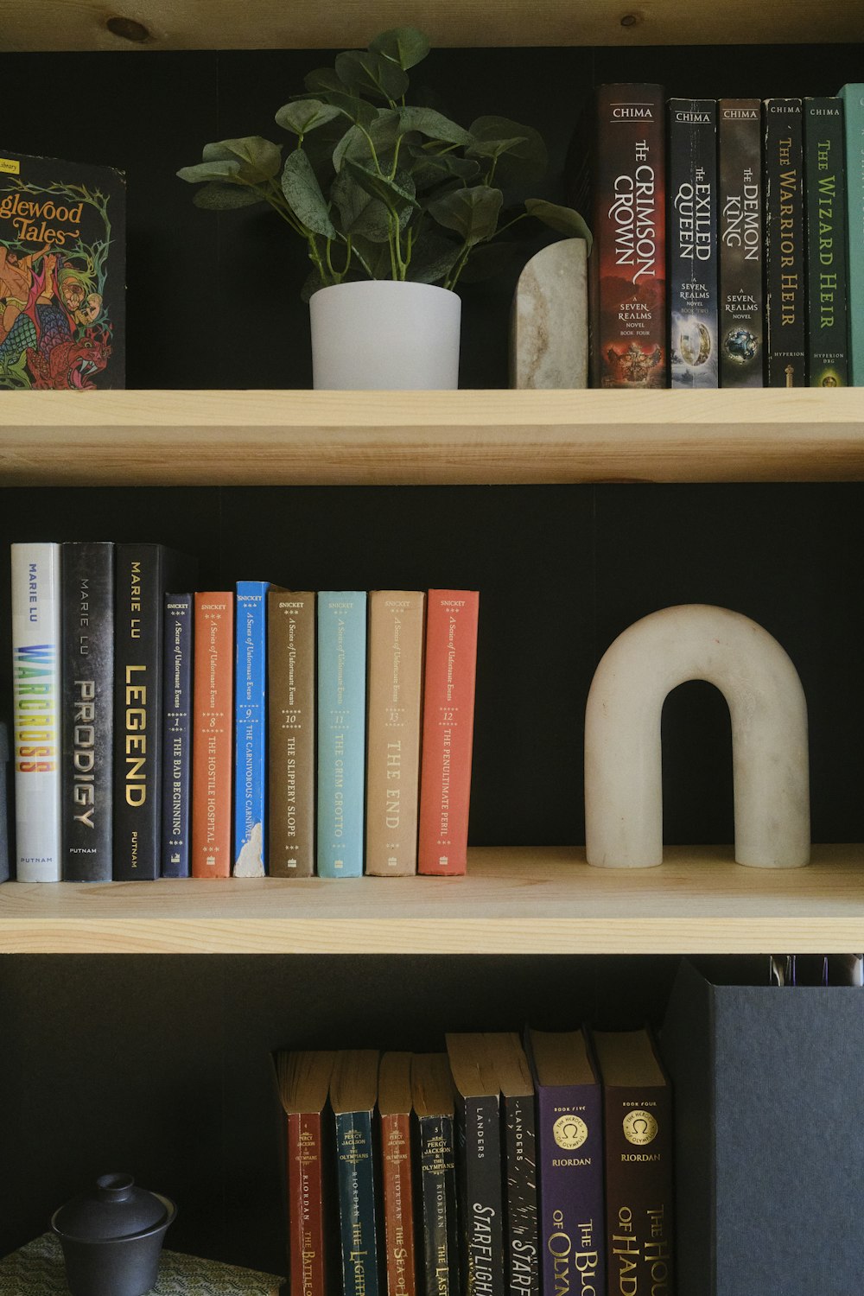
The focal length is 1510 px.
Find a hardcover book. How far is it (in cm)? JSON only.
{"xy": [85, 709], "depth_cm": 97.4}
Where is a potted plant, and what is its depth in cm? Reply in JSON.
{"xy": [384, 210], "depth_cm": 97.4}
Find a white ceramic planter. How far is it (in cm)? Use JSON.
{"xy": [385, 337], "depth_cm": 95.7}
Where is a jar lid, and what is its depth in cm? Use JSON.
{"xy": [111, 1210], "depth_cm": 95.6}
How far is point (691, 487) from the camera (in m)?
1.11
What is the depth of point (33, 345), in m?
0.98
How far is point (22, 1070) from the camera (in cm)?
110.4
